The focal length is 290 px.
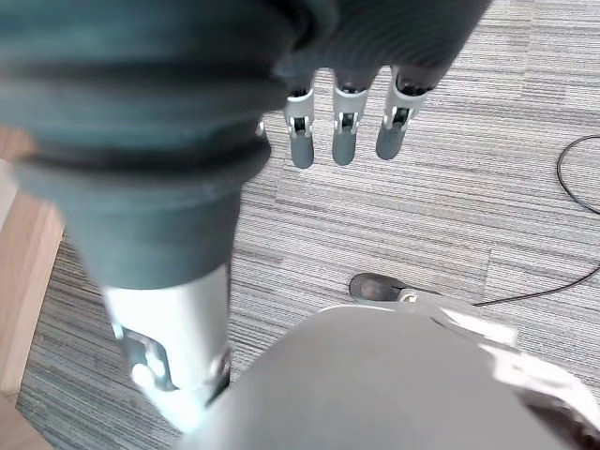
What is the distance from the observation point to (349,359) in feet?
0.401

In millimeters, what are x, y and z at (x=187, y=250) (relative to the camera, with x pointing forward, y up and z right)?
(65, -3, -22)

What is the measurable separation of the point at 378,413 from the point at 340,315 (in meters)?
0.058

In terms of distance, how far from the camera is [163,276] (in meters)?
0.067

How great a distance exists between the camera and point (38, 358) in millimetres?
808

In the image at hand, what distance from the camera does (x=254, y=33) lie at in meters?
0.049

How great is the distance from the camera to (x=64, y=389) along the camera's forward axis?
77.2 centimetres

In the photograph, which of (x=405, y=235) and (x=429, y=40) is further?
(x=405, y=235)

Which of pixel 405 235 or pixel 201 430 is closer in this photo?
pixel 201 430

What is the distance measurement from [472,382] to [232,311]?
0.583 m

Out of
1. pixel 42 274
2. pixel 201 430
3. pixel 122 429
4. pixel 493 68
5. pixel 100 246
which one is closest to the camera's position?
pixel 100 246

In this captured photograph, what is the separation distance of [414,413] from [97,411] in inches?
34.94

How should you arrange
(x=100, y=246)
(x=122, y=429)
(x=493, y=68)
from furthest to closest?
(x=122, y=429) → (x=493, y=68) → (x=100, y=246)

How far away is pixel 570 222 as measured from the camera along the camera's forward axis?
493mm

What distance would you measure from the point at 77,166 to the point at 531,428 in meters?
0.169

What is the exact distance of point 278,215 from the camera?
656 millimetres

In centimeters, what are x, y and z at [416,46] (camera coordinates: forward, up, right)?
(7.9, 5.1, 3.5)

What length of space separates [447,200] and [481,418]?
521mm

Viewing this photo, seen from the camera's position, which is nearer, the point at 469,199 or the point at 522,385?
the point at 522,385

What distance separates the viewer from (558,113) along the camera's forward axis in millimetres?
521

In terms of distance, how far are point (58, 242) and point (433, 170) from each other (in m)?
0.938

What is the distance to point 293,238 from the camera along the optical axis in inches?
25.16

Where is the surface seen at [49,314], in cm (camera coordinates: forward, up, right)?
(80.6, -20.5, -64.3)
